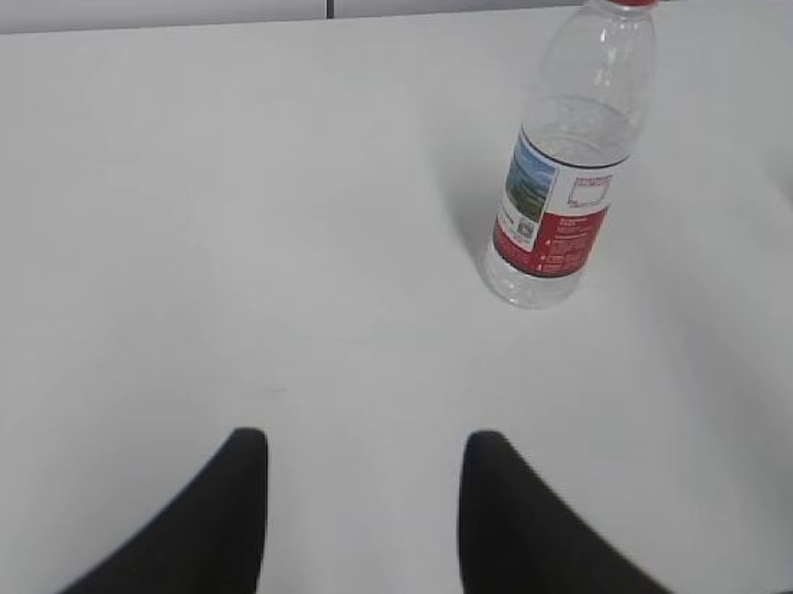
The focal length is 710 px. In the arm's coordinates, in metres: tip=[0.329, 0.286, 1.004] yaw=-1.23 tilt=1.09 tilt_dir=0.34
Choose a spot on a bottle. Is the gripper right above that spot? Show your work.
Bottle: pixel (572, 158)
Where the gripper would land: below the image
Gap right in the image ≈ 0.105 m
Gap up in the image ≈ 0.230 m
Image right, in the arm's axes = (cos(yaw), sin(yaw)) = (cos(-1.23), sin(-1.23)) = (0.334, -0.942)
Image up, in the arm's axes = (-sin(yaw), cos(yaw)) = (0.942, 0.334)
Move = gap right × image right + gap up × image up = 0.105 × (0.334, -0.942) + 0.230 × (0.942, 0.334) = (0.252, -0.022) m
New position = tip + move = (0.329, 0.286) + (0.252, -0.022) = (0.581, 0.264) m
Length of the move = √(0.252² + (-0.022)²) = 0.253 m
Lined up (within 0.02 m)? 0.253 ≥ 0.02, so no
